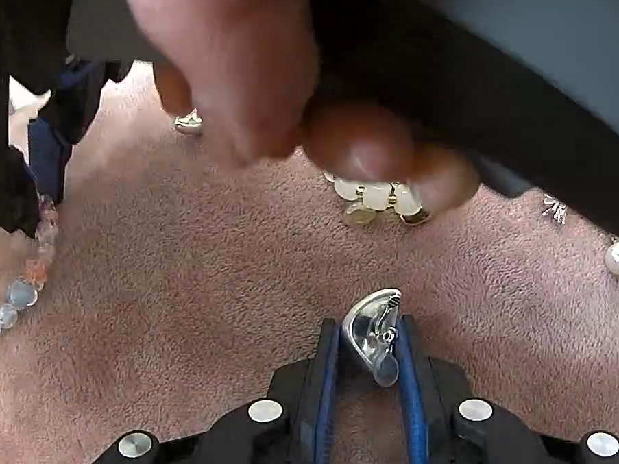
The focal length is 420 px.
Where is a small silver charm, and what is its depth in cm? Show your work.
Pixel: (369, 322)
Opposite edges: (369, 371), (372, 293)
Apparent size = sqrt((372 - 369)**2 + (371 - 293)**2) = 78 px
True size ~ 2.1 cm
Depth = focal length * true size / apparent size = 420 * 2.1 / 78 = 11.3 cm
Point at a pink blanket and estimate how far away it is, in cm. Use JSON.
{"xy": [194, 279], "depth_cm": 12.0}
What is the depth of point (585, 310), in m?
0.120
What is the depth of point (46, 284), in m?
0.111
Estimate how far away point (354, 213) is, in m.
0.138
